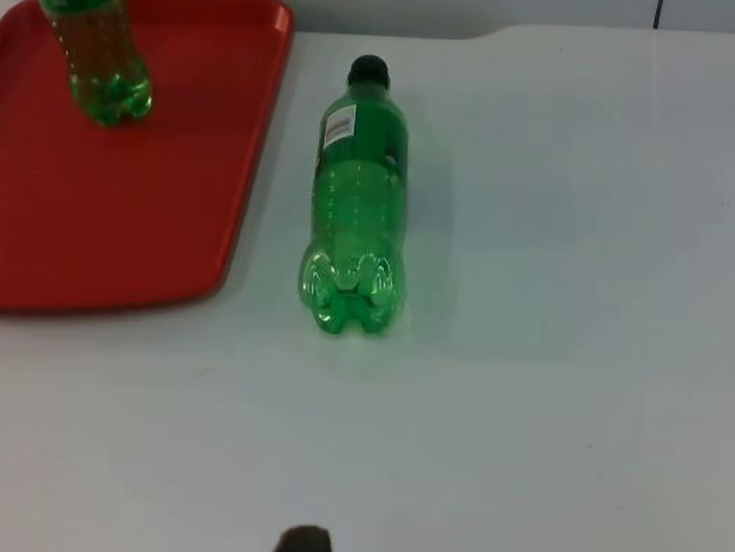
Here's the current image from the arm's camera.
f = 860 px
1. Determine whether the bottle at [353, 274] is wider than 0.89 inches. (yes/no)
Yes
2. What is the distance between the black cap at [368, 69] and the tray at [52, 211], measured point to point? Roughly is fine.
Best guess: 10 inches.
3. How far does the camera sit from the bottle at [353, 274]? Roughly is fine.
19 inches or so.
